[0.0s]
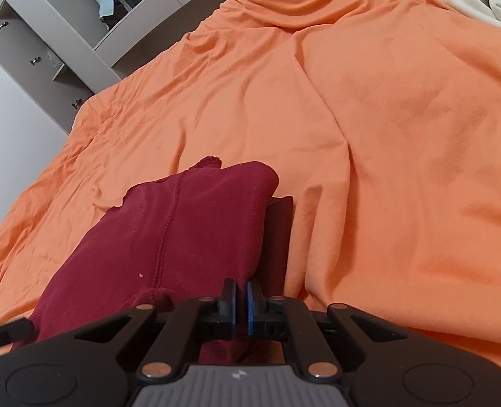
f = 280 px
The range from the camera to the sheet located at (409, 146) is 18.0 cm.
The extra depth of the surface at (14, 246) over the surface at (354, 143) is 50.0 cm.
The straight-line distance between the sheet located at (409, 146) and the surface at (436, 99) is 5.0 cm.
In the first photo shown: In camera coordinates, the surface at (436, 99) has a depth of 17.5 cm.
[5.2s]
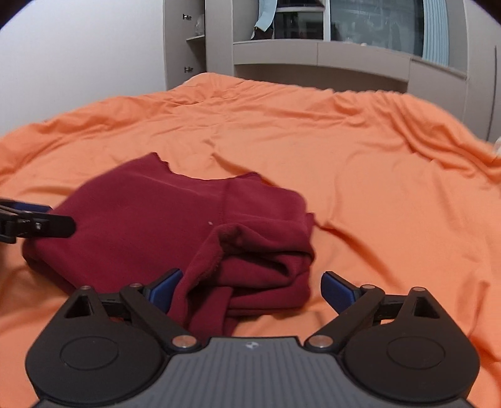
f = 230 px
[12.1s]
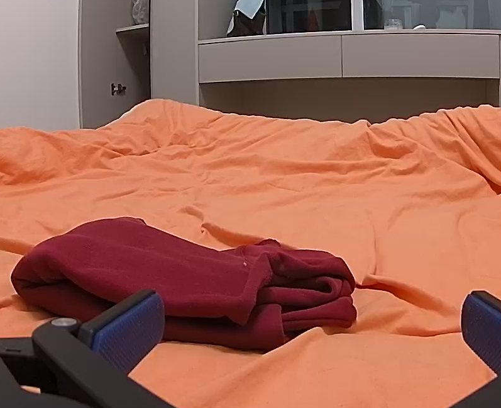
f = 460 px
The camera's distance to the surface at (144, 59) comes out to 252.7 cm.
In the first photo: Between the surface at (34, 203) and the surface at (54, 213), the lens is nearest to the surface at (54, 213).
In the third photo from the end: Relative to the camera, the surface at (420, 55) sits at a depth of 19.9 cm.
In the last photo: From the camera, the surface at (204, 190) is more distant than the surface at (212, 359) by 66.5 cm.
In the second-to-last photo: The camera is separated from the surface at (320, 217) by 28.4 cm.
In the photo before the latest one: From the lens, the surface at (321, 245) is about 23.0 cm away.
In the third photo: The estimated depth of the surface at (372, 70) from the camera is 182.5 cm.
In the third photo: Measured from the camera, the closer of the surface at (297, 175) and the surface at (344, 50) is the surface at (297, 175).
